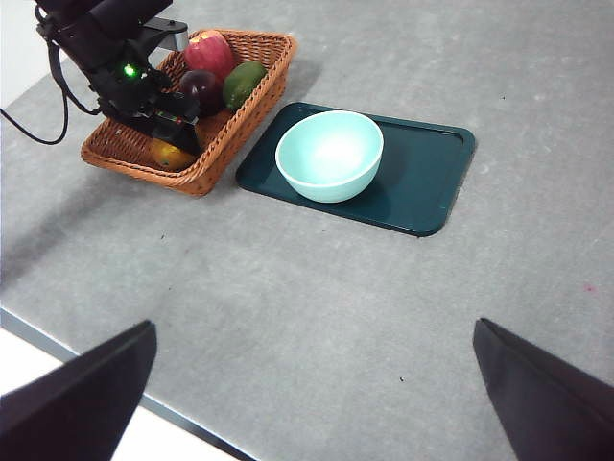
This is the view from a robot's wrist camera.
To reach the basket at (225, 144), the hand has to go left.
The fingertips would draw level with the basket at (225, 144) after a forward move of 41.9 centimeters.
Distance from the claw tips to the plate at (432, 183) is estimated at 39.6 centimeters.
